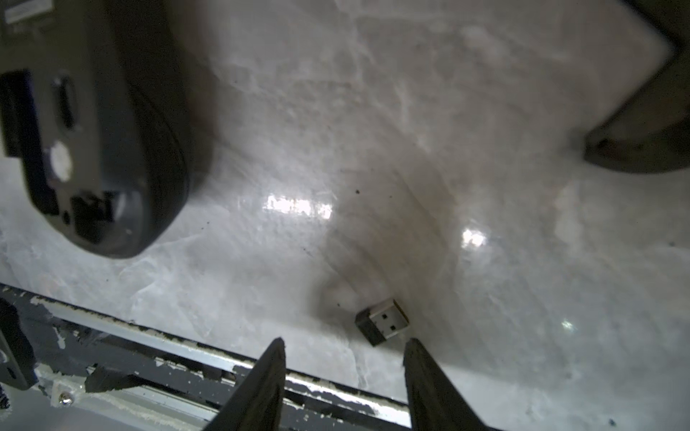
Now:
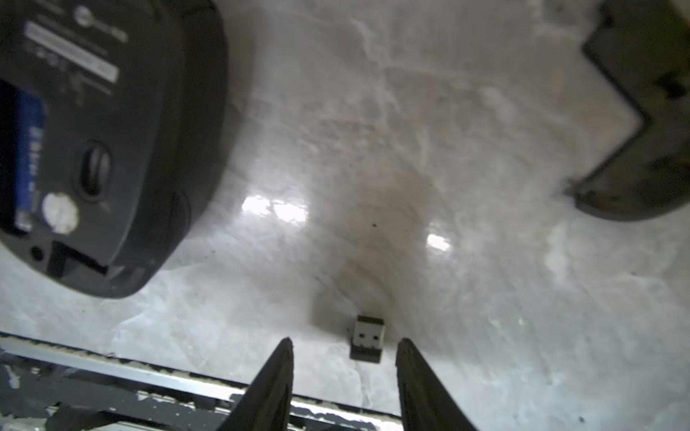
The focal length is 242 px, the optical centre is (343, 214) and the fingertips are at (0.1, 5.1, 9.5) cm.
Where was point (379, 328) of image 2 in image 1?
[370, 304]
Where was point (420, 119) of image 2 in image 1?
[398, 71]
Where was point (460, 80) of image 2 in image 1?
[439, 22]
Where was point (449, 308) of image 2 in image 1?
[444, 283]
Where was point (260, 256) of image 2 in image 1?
[250, 227]
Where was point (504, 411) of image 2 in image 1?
[515, 405]
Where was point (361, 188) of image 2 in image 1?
[341, 151]
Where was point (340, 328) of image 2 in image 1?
[331, 303]
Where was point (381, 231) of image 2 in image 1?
[364, 198]
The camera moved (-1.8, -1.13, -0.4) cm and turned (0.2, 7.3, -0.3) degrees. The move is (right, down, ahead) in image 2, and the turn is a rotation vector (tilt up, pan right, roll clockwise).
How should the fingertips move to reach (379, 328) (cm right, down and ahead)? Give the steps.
Match in image 1: (370, 304)
Lens distortion: small
Without the rotation = (370, 304) rotated by (-0.2, -7.3, 0.3) degrees = (339, 304)
Parallax in x = 339 - 379 = -40 px
Pixels from centre = 339 - 343 = -4 px
Depth = (focal length * move right - pixels from centre * move ahead) / parallax = (242 * (-1.8) - (-4) * (-0.4)) / (-40) = (-435.6 - 1.6) / (-40) = -437.2 / (-40) = 10.9 cm
Right of the camera ≈ 1.6 cm
Down from the camera ≈ 4.8 cm
Offset = (right, down, depth) - fingertips = (1.6, 4.8, 10.9) - (0.1, 5.1, 9.5) = (1.5, -0.3, 1.4) cm
Would closing now pinch that exact spot? maybe
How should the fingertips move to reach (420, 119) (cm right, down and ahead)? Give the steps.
Match in image 1: (398, 71)
Lens distortion: small
Without the rotation = (398, 71) rotated by (-0.2, -7.3, 0.3) degrees = (367, 75)
Parallax in x = 367 - 420 = -53 px
Pixels from centre = 367 - 343 = 24 px
Depth = (focal length * move right - pixels from centre * move ahead) / parallax = (242 * (-1.8) - 24 * (-0.4)) / (-53) = (-435.6 - (-9.6)) / (-53) = -426 / (-53) = 8.0 cm
Right of the camera ≈ 2.6 cm
Down from the camera ≈ -3.0 cm
Offset = (right, down, depth) - fingertips = (2.6, -3.0, 8.0) - (0.1, 5.1, 9.5) = (2.5, -8.1, -1.5) cm
Would closing now pinch that exact spot? no
